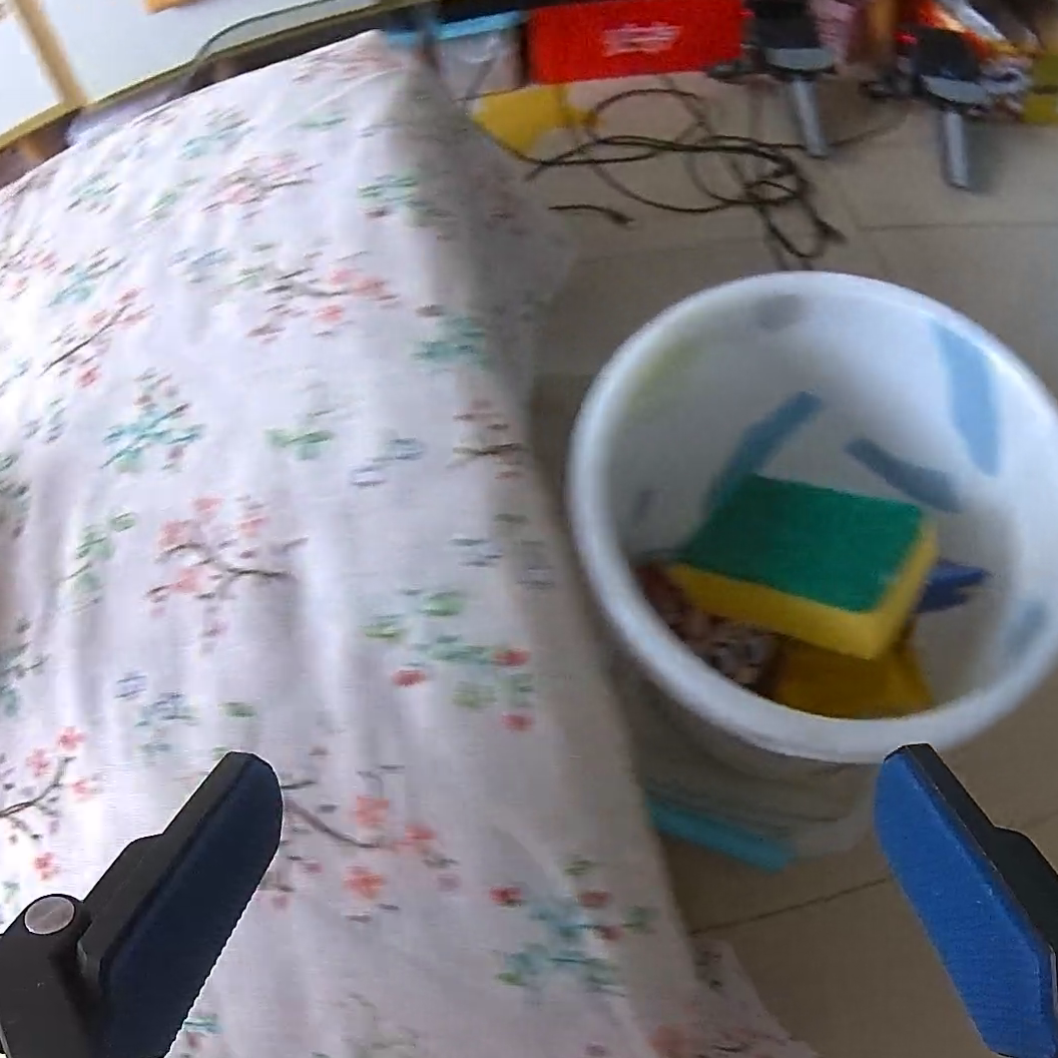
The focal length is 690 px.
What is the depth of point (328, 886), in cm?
16.4
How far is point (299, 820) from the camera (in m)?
0.173
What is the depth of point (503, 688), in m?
0.195
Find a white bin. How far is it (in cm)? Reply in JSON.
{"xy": [829, 379], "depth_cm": 29.9}
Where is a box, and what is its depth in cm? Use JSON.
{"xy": [689, 31], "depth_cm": 70.9}
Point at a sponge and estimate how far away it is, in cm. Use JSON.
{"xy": [818, 564], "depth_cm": 25.0}
